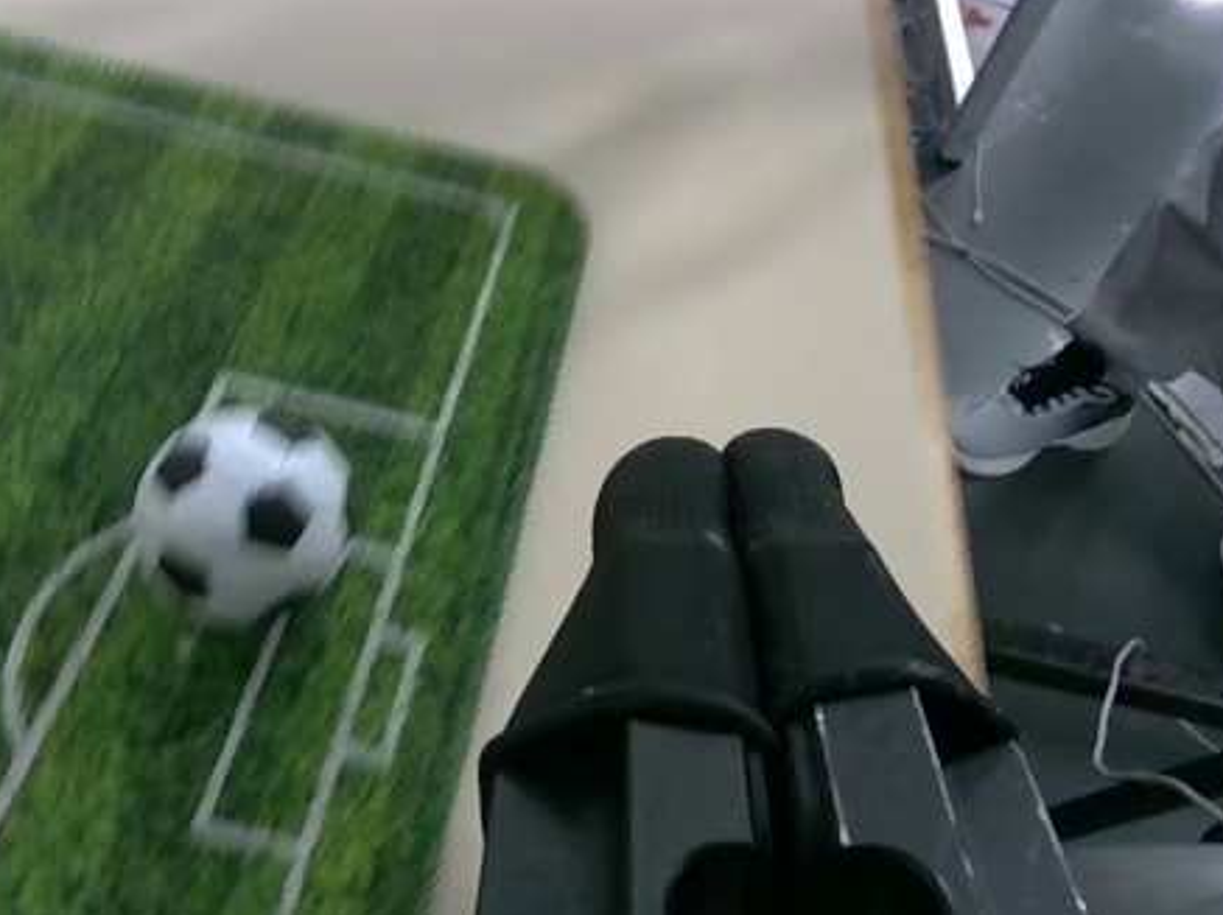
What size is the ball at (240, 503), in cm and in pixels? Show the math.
Actual size ≈ 2.5 cm
Edges: (240, 409), (240, 625)
Size in the image = 625 − 409 = 216 px
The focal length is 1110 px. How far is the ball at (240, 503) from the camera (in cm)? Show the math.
Depth = focal length × actual size / size in the image = 1110 × 2.5 / 216 = 12.8 cm
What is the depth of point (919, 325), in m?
0.188
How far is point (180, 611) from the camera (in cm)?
12.9
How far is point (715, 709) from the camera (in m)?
0.064
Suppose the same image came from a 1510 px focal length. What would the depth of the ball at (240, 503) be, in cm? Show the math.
Depth = focal length × actual size / size in the image = 1510 × 2.5 / 216 = 17.5 cm
